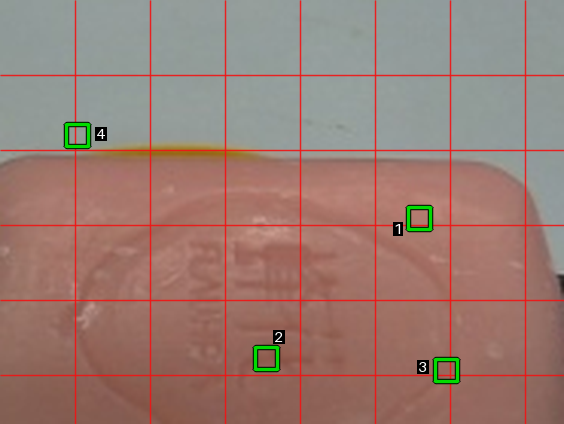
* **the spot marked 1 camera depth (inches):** 3.1
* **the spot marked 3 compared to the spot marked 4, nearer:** spot marked 3
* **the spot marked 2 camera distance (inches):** 2.6
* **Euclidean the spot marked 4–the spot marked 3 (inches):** 8.2
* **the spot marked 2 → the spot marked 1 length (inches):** 1.0
